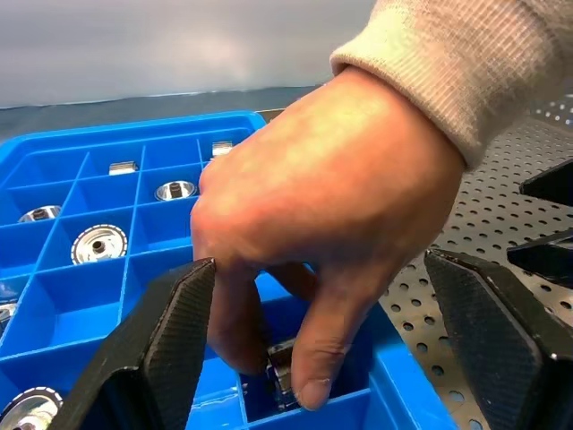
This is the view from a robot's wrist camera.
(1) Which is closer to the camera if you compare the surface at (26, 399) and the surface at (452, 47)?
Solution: the surface at (452, 47)
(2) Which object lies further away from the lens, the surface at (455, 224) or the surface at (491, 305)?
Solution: the surface at (455, 224)
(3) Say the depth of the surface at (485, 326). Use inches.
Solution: approx. 2.9 inches
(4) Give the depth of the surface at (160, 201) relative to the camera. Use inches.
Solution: approx. 10.3 inches
